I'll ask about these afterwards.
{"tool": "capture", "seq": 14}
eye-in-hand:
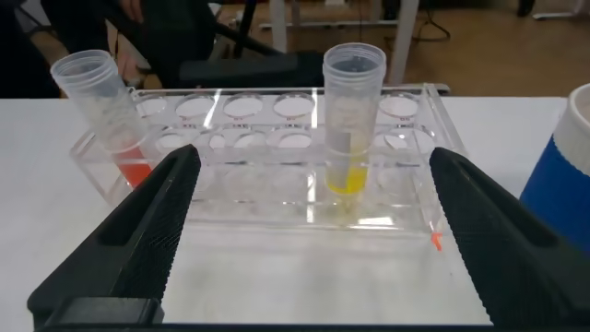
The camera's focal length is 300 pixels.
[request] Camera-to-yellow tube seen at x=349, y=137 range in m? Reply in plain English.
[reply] Roughly 0.16 meters.
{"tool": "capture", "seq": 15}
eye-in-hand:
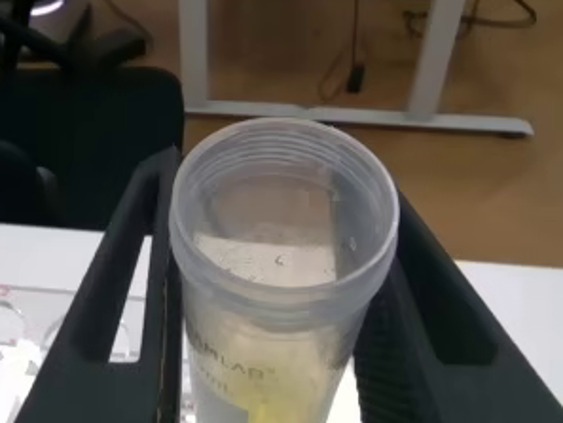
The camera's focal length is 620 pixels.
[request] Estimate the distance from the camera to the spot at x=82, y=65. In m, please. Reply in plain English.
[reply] 1.01 meters, roughly.
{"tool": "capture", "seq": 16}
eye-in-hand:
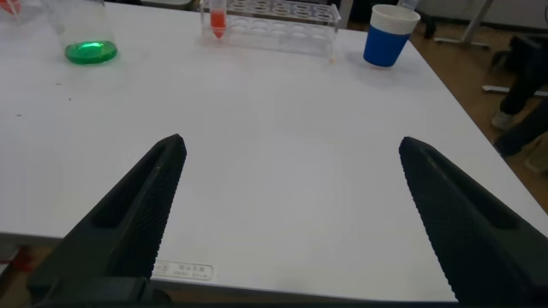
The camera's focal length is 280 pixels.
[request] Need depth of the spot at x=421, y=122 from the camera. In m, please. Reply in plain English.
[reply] The spot at x=421, y=122 sits about 0.39 meters away.
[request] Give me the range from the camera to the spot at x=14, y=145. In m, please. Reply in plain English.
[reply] 0.29 meters or so.
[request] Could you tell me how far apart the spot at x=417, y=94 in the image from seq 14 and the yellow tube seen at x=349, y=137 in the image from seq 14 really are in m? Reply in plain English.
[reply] ~0.08 meters
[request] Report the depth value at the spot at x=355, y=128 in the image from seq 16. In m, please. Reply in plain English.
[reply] Around 0.37 meters.
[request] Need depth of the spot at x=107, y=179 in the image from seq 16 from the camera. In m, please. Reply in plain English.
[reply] It's about 0.27 meters away.
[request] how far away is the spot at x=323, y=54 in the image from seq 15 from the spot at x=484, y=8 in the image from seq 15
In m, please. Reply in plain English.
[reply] Somewhere around 0.65 meters.
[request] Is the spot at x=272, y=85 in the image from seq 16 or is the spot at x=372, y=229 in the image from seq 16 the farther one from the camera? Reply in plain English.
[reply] The farther one is the spot at x=272, y=85 in the image from seq 16.
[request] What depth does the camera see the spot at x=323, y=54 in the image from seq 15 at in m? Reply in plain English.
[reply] 1.98 meters.
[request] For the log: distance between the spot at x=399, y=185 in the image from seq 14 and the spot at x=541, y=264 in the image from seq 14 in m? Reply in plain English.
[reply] It's about 0.15 meters.
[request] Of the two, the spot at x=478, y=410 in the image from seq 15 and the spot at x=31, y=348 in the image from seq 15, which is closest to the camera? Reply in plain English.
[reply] That would be the spot at x=478, y=410 in the image from seq 15.
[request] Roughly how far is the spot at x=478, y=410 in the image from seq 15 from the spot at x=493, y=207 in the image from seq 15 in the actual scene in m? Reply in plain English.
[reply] About 1.43 meters apart.
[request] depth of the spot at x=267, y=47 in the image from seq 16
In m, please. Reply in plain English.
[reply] I'd estimate 0.52 meters.
